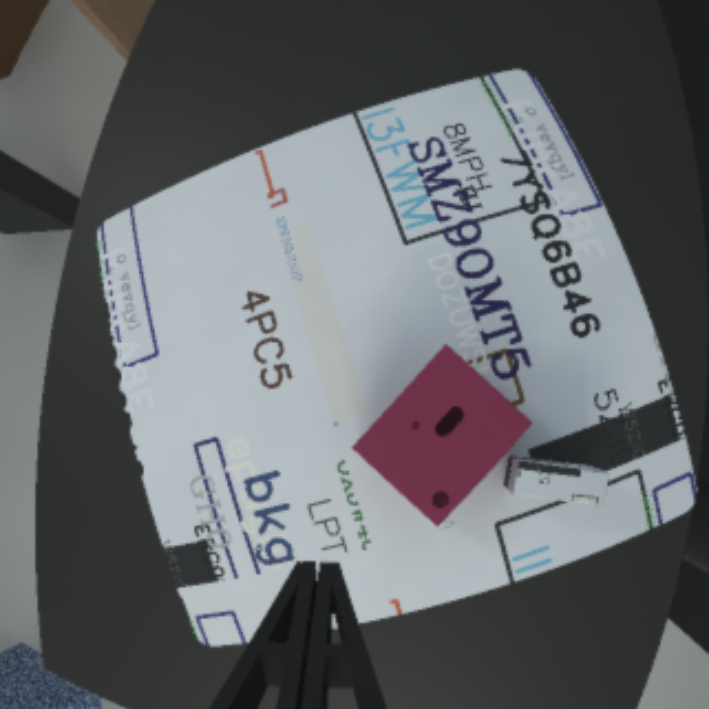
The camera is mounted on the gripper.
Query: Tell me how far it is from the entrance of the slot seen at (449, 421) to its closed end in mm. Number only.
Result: 18
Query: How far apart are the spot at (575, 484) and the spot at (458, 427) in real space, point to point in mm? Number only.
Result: 83
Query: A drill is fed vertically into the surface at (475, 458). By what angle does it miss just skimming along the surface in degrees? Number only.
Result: 90
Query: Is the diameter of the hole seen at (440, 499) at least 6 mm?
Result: yep
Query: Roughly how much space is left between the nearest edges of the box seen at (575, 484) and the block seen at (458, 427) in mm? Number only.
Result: 9
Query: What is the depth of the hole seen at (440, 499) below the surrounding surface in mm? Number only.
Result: 6
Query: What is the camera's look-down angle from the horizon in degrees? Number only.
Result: 79
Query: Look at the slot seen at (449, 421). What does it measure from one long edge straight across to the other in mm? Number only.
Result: 10
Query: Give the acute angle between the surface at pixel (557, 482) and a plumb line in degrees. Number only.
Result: 90
